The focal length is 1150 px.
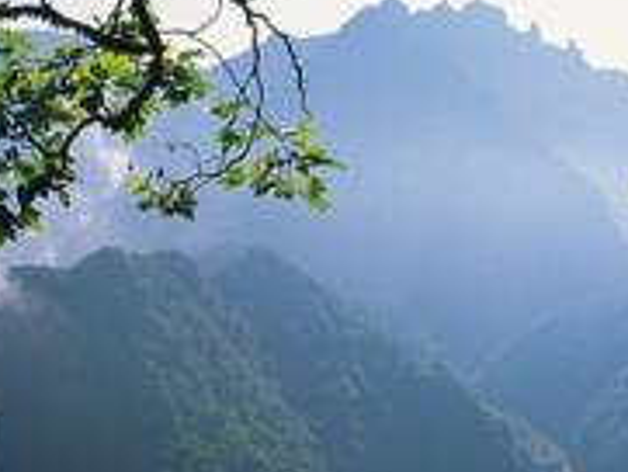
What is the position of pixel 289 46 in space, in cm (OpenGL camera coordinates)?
(-15, 103, -648)

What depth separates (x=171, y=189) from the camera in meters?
7.46

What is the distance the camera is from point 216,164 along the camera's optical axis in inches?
287

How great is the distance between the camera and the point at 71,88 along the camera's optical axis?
6268 mm

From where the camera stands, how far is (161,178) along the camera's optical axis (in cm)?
774

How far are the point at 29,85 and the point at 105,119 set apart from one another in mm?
439

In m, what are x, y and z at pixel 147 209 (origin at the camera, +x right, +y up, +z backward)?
(-1.16, 0.17, -7.91)

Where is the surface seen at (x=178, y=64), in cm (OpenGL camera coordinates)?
(-75, 92, -632)

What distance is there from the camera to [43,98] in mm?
6155

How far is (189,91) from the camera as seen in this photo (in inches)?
258

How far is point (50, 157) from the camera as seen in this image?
20.0 feet

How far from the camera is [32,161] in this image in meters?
6.10

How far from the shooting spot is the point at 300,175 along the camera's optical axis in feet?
23.5
